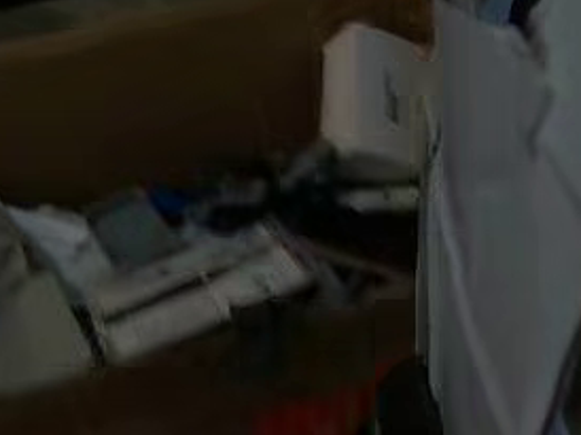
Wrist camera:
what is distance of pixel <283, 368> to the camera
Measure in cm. 37.4 cm
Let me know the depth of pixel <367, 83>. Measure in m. 0.561 m
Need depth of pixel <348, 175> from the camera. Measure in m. 0.554 m
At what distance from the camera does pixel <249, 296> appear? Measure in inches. 18.4 in
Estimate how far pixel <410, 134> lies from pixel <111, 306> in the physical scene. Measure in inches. 8.5 in
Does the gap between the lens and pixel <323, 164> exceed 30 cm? Yep
